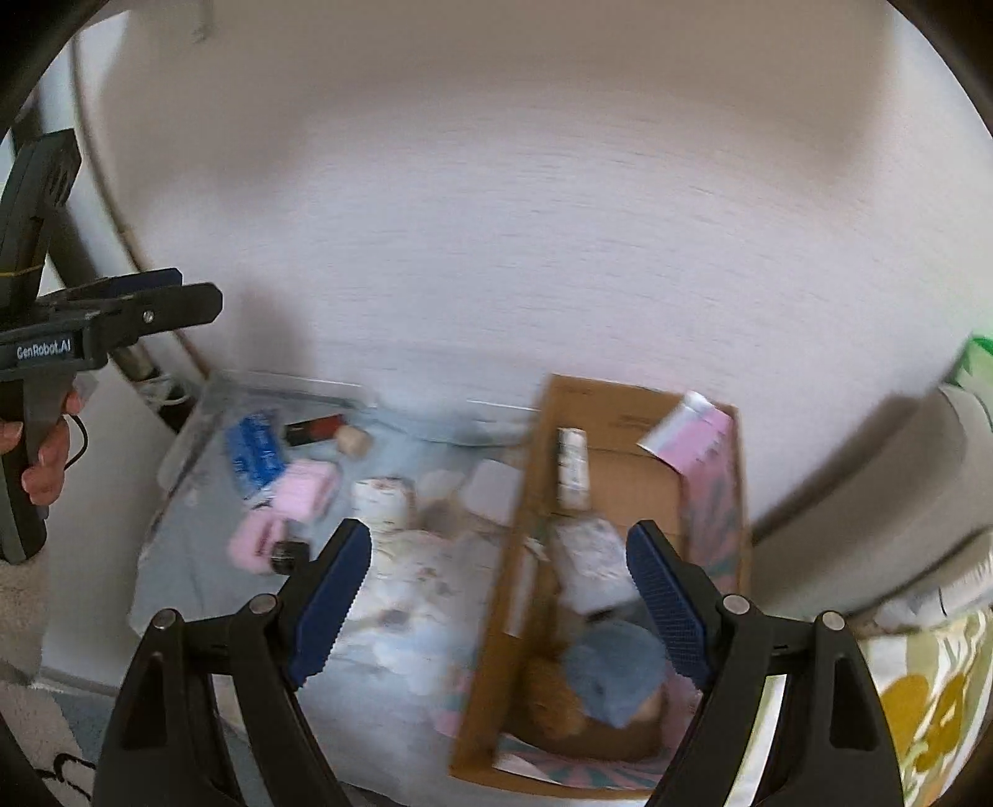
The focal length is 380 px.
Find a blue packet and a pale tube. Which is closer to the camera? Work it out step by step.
Blue packet: at (255, 457), depth ≈ 38.3 cm
Pale tube: at (573, 466), depth ≈ 32.7 cm
Depths: 32.7 < 38.3
Closer: pale tube
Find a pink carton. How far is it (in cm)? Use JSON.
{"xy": [689, 429], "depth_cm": 32.5}
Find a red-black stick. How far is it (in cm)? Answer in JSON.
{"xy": [314, 429], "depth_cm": 40.4}
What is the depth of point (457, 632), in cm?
28.5
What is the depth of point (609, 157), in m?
0.213
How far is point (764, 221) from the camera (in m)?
0.208
